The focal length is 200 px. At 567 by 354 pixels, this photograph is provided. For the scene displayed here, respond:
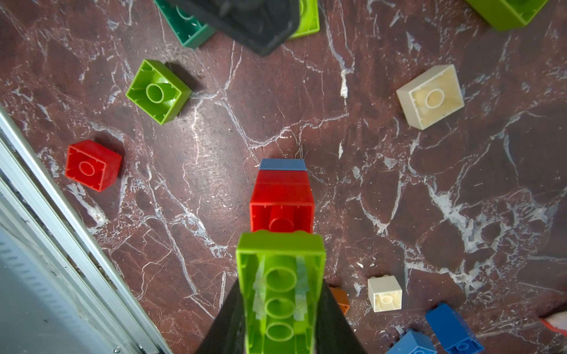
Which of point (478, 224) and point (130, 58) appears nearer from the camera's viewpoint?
point (130, 58)

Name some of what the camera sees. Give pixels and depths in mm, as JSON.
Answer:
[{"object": "green top brick", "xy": [280, 285], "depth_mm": 77}, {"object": "small cream brick", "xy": [384, 293], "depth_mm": 230}, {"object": "large cream brick", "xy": [430, 96], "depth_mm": 150}]

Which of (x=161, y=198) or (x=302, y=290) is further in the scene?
(x=161, y=198)

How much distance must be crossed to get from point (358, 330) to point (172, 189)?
0.32 metres

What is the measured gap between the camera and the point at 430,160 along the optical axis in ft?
0.62

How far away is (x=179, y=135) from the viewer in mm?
187

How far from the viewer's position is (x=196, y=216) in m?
0.22

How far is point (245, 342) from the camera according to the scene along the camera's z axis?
0.09 metres

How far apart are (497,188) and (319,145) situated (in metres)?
0.19

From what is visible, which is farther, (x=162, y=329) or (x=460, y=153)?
(x=162, y=329)

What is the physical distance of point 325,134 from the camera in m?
0.18

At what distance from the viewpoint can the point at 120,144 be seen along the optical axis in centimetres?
19.2

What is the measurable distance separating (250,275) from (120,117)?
0.624ft

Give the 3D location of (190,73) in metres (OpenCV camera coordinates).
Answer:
(-0.074, -0.078, 0.166)

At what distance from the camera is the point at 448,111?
151 millimetres

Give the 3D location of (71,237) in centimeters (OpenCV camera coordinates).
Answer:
(-24.7, 7.1, 23.7)

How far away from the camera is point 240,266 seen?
0.07 m

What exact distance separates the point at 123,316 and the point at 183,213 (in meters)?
0.21
